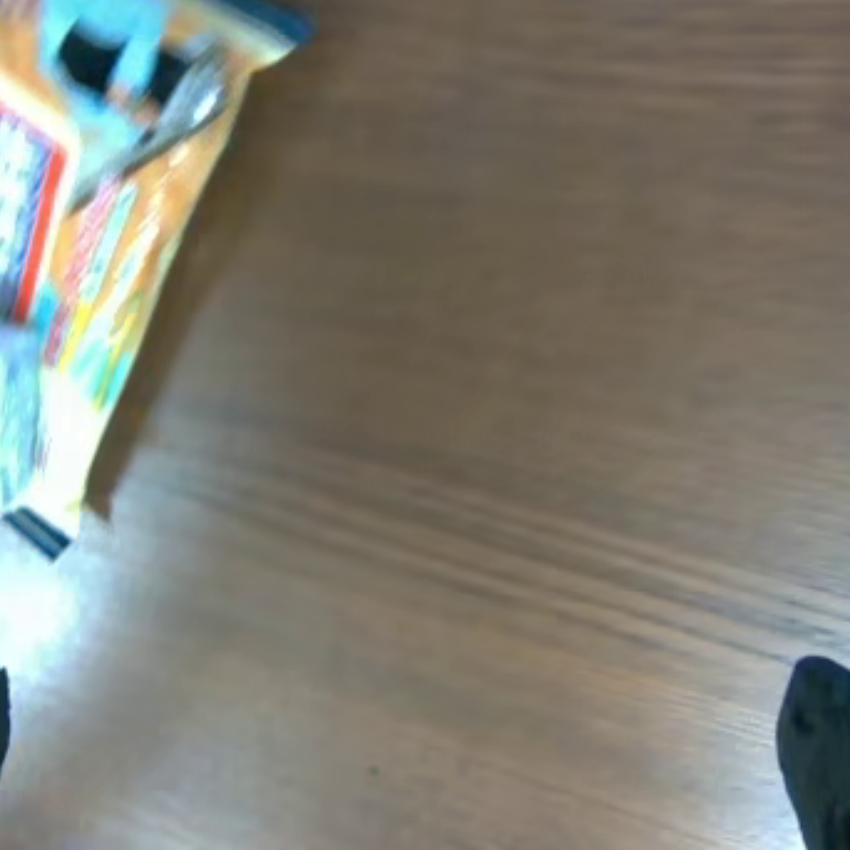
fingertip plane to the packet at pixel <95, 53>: 0.209 m
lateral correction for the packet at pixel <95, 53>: Left
